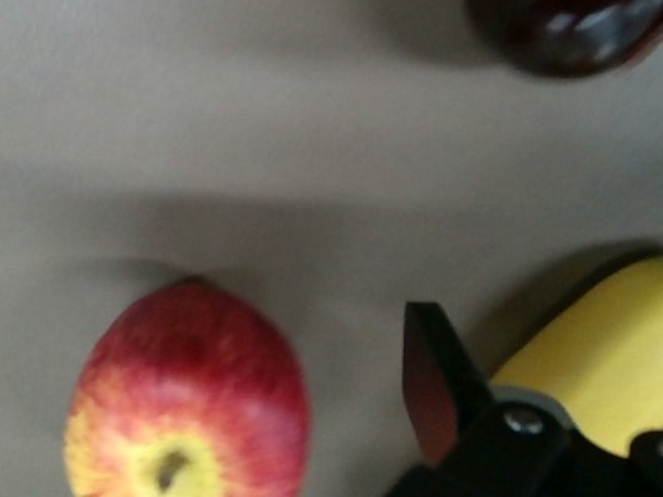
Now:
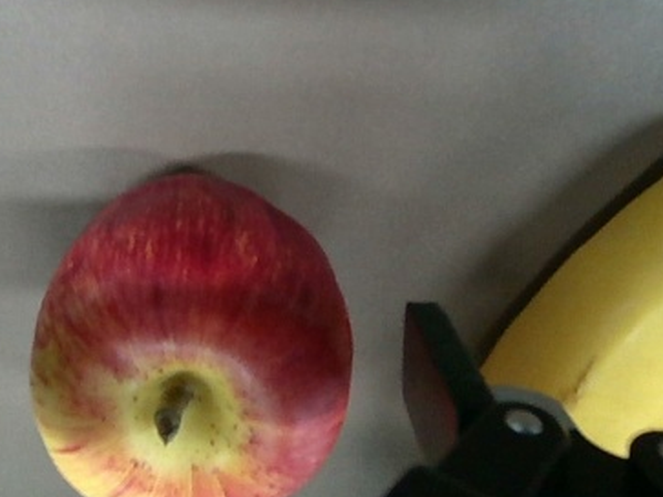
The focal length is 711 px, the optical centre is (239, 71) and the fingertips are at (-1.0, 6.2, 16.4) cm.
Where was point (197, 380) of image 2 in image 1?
[187, 448]
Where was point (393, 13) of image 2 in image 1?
[358, 160]
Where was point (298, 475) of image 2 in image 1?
out of view
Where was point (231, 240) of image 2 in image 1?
[216, 341]
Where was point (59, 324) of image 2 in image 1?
[88, 398]
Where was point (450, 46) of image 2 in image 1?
[403, 188]
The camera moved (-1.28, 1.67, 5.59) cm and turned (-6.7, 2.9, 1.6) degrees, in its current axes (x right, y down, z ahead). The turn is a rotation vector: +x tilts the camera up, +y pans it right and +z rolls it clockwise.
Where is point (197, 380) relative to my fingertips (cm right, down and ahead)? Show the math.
Match in image 1: (187, 448)
Lens distortion: small
With the camera's turn undone = (187, 448) rotated by (6.7, -2.9, -1.6) degrees = (163, 350)
Parallax in x = 163 - 197 = -34 px
Pixels from centre = 163 - 239 = -76 px
Depth = (focal length × move right - pixels from centre × move ahead) / parallax = (711 × (-1.28) - (-76) × 5.59) / (-34) = (-910.08 - (-424.84)) / (-34) = -485.24 / (-34) = 14.3 cm
Right of the camera = (x - centre x) × depth / focal length = (197 - 239) × 14.3 / 711 = -0.8 cm
Down from the camera = (y - centre y) × depth / focal length = (380 - 71) × 14.3 / 711 = 6.2 cm
From the fingertips = (right, down, depth) - fingertips = (-0.8, 6.2, 14.3) - (-1.0, 6.2, 16.4) = (0.2, 0.0, -2.1) cm
Would closing now pinch that exact spot? yes
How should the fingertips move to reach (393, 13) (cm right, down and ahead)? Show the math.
Match in image 1: (358, 160)
Lens distortion: small
With the camera's turn undone = (358, 160) rotated by (6.7, -2.9, -1.6) degrees = (322, 73)
Parallax in x = 322 - 393 = -71 px
Pixels from centre = 322 - 239 = 83 px
Depth = (focal length × move right - pixels from centre × move ahead) / parallax = (711 × (-1.28) - 83 × 5.59) / (-71) = (-910.08 - 463.97) / (-71) = -1374.05 / (-71) = 19.4 cm
Right of the camera = (x - centre x) × depth / focal length = (393 - 239) × 19.4 / 711 = 4.2 cm
Down from the camera = (y - centre y) × depth / focal length = (13 - 71) × 19.4 / 711 = -1.6 cm
From the fingertips = (right, down, depth) - fingertips = (4.2, -1.6, 19.4) - (-1.0, 6.2, 16.4) = (5.2, -7.8, 3.0) cm
Would closing now pinch that exact spot? no
